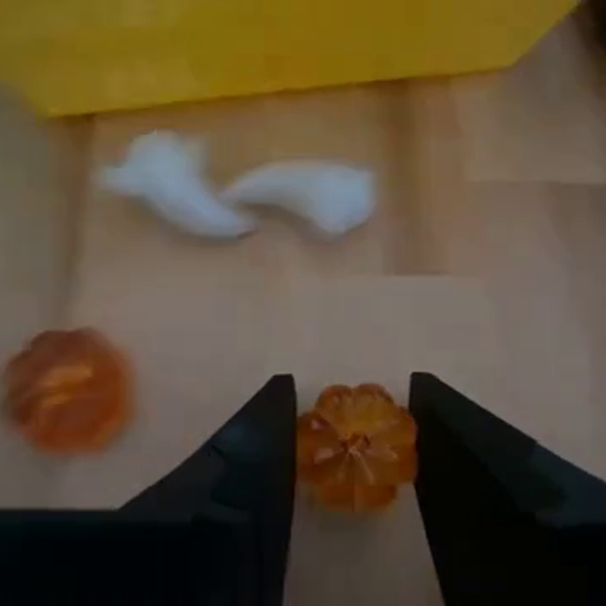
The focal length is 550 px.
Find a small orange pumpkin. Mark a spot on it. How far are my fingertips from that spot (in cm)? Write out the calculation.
Where the fingertips would meet: pixel (347, 398), depth ≈ 10.9 cm
Small orange pumpkin: pixel (357, 445), depth ≈ 9.5 cm
Forward = object depth - fingertip depth = 9.5 - 10.9 = -1.4 cm
Right of the fingertips ≈ 0.0 cm
Down from the fingertips ≈ 0.6 cm
Total distance = sqrt(forward^2 + right^2 + down^2) = sqrt((-1.4)^2 + 0.0^2 + 0.6^2) = 1.5 cm
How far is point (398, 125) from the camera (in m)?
0.141
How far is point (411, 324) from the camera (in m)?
0.122
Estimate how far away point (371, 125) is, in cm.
14.0
